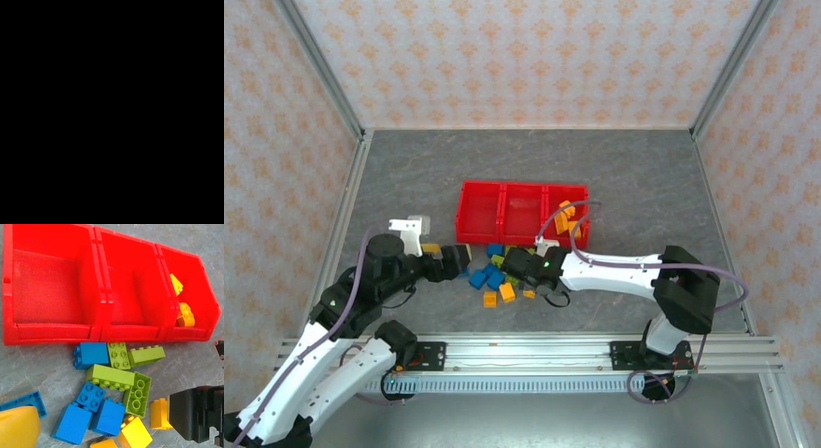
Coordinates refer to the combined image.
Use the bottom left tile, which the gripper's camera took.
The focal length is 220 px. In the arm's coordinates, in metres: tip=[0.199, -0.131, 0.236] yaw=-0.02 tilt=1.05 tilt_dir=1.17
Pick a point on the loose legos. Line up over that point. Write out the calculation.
Loose legos: at (112, 377)
Where the gripper would land: (45, 438)
Error right in the picture: about 0.069 m
Error up in the picture: about 0.079 m
Picture right, in the arm's axes = (cos(yaw), sin(yaw)) = (cos(-0.02), sin(-0.02)) = (1.000, -0.020)
Picture up, in the arm's axes = (-sin(yaw), cos(yaw)) = (0.020, 1.000)
Move = error right * picture right + error up * picture up = 0.069 * (1.000, -0.020) + 0.079 * (0.020, 1.000) = (0.071, 0.078) m
Target = tip + move = (0.199, -0.131) + (0.071, 0.078) = (0.270, -0.053) m
Length of the move = sqrt(0.071^2 + 0.078^2) = 0.105 m
Lined up before the move (within 0.02 m)? 0.105 >= 0.02, so no
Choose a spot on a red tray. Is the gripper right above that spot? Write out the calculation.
Red tray: at (50, 331)
Where the gripper would land: (45, 438)
Error right in the picture: about -0.024 m (measured in the arm's xy plane; from this camera angle, the point appears right of the landing spot)
Error up in the picture: about 0.121 m
Picture right, in the arm's axes = (cos(yaw), sin(yaw)) = (cos(-0.02), sin(-0.02)) = (1.000, -0.020)
Picture up, in the arm's axes = (-sin(yaw), cos(yaw)) = (0.020, 1.000)
Move = error right * picture right + error up * picture up = -0.024 * (1.000, -0.020) + 0.121 * (0.020, 1.000) = (-0.022, 0.121) m
Target = tip + move = (0.199, -0.131) + (-0.022, 0.121) = (0.177, -0.010) m
Length of the move = sqrt((-0.022)^2 + 0.121^2) = 0.123 m
Lined up (within 0.02 m)? 0.123 >= 0.02, so no
